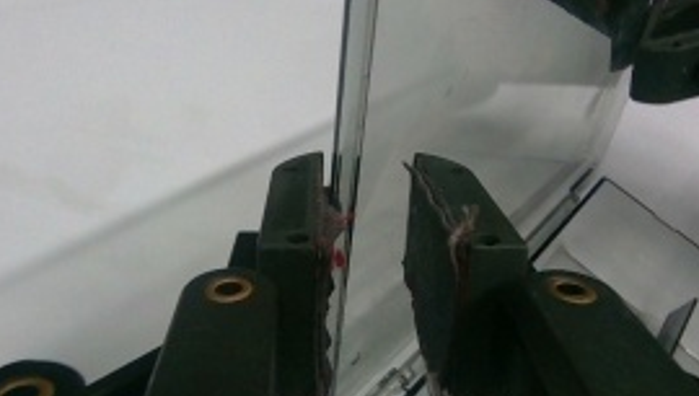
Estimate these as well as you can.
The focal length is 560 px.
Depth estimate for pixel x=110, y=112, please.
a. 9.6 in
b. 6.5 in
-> a
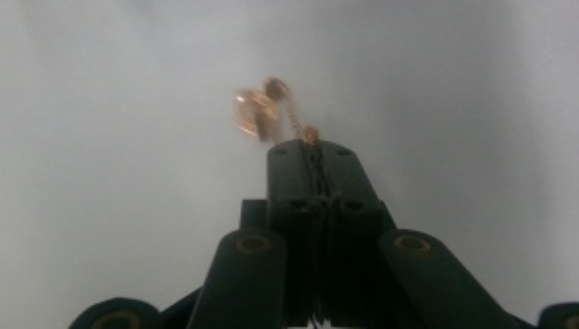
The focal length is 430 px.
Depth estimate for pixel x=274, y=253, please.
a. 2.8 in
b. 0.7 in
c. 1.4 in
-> a
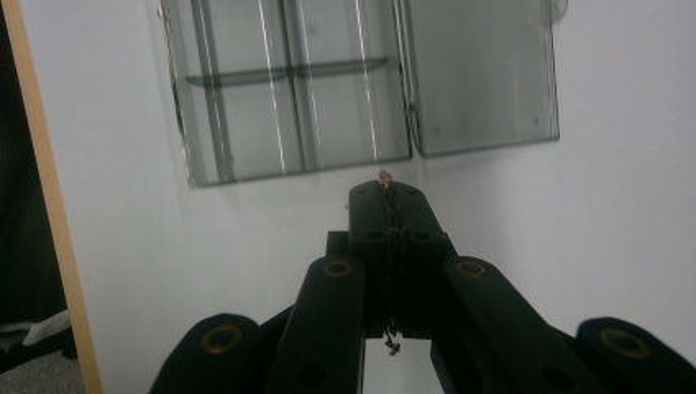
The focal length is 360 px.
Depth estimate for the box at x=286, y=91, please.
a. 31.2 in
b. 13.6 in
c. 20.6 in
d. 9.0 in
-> d
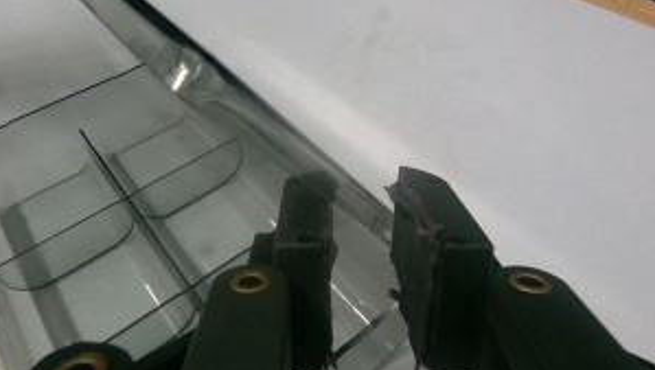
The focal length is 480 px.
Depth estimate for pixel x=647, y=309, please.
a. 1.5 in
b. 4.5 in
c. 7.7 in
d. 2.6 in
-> c
